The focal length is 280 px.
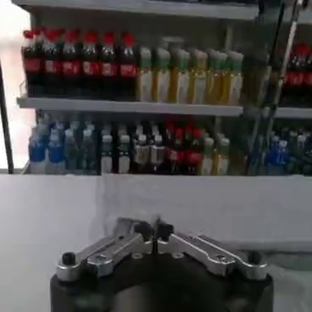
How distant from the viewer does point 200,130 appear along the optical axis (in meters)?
1.240

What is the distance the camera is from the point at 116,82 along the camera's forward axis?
3.542 ft

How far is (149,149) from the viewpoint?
1179 millimetres

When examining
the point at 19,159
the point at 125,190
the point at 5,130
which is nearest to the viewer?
the point at 125,190

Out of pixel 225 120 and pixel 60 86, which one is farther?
pixel 225 120

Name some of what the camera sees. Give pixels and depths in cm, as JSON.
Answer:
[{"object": "grey T-shirt", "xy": [245, 212], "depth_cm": 33.0}]

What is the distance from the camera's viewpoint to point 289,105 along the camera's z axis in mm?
1192

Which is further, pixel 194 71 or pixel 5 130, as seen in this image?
pixel 194 71

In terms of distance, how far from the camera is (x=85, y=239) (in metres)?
0.259

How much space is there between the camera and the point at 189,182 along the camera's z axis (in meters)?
0.385

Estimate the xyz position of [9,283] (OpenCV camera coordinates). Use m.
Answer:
(-0.112, 0.098, 0.205)

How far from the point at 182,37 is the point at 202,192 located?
119.3 cm

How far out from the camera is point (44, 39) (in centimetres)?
101.7

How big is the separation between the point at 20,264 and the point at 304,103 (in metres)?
1.276

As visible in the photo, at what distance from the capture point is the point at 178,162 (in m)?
1.212

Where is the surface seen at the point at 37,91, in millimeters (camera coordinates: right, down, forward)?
(-457, -250, 1048)

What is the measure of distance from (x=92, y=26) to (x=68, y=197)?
1.175m

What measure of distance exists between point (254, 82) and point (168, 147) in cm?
41.8
